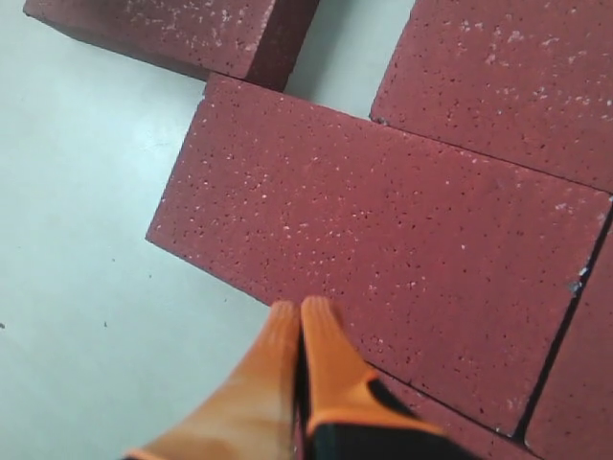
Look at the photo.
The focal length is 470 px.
Q: What vertical correction in the tool frame aligns the tool tip with the offset brick at (571, 425)? [centimeters] Roughly is fine.
A: down by 9 cm
Q: From this vantage point, how far off is the offset brick at (571, 425)? [centimeters] Roughly is fine.
A: about 21 cm
Q: Tell me the gap between the fingertips and the speckled brick at (452, 251). [centimeters] Roughly is fine.
A: about 14 cm
Q: How much do the fingers need to go left or right to get in line with the offset brick at (571, 425)? [centimeters] Roughly is fine.
A: right by 12 cm
